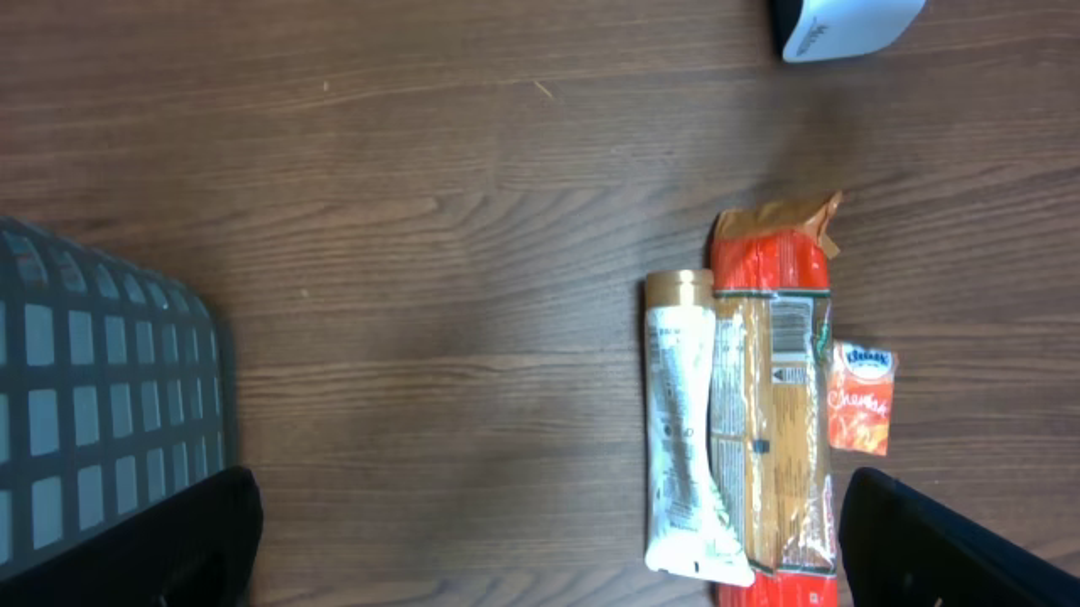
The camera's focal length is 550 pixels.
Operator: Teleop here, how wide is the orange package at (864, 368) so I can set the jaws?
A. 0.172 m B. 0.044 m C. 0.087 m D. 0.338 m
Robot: B
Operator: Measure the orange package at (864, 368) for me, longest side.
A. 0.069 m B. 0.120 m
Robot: A
